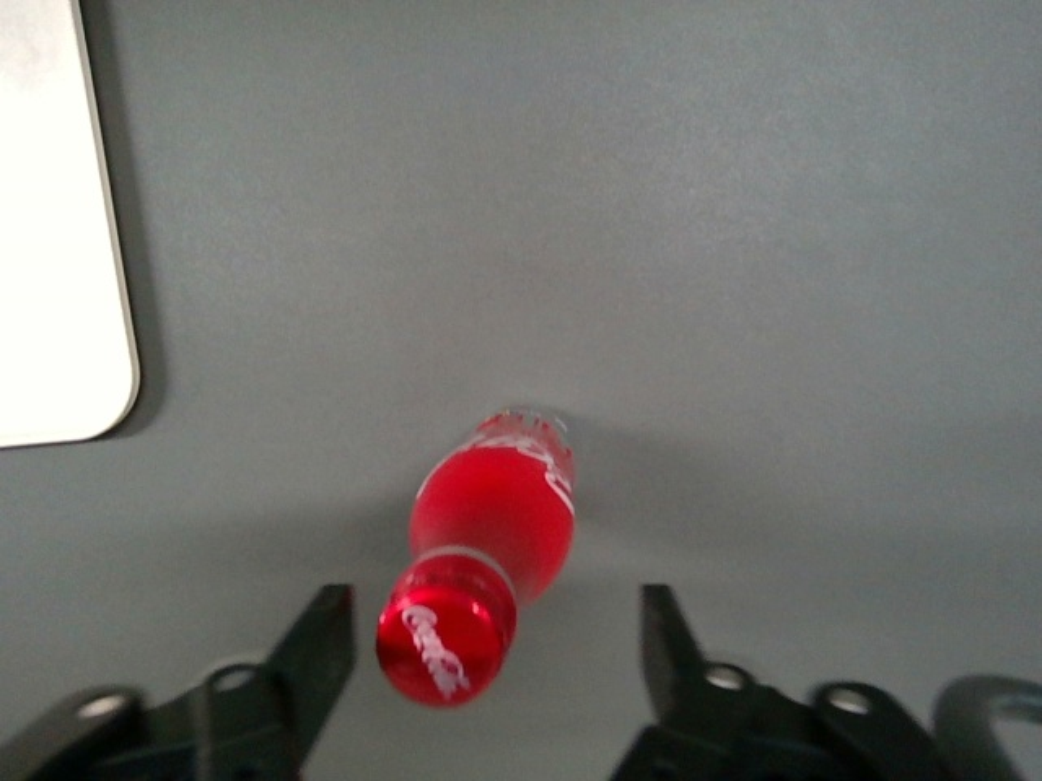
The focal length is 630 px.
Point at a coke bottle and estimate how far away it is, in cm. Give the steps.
Pixel: (494, 513)
Edges: (409, 536), (551, 579)
Apparent span = √((551 − 409)² + (579 − 536)²) = 148 px
Actual span ≈ 4.1 cm
Depth = focal length × actual span / apparent span = 630 × 4.1 / 148 = 17.5 cm
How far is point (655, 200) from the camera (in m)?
0.287
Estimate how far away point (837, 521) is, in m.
0.297
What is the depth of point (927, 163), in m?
0.279
